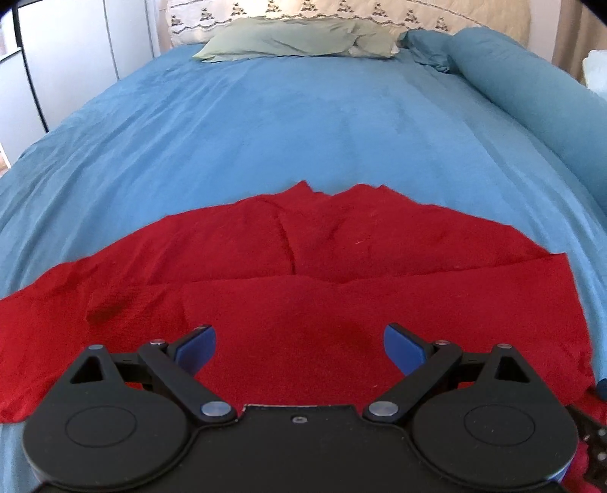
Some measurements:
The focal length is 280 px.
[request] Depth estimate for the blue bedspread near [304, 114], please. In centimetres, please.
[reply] 36.3 cm.
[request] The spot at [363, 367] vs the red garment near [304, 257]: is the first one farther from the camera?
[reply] no
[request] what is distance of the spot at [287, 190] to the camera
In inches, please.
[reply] 9.7 in or so.
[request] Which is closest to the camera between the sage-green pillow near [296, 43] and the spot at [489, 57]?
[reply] Looks like the spot at [489, 57].
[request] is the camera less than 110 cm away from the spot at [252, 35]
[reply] yes
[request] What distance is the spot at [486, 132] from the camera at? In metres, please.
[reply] About 0.367 m.
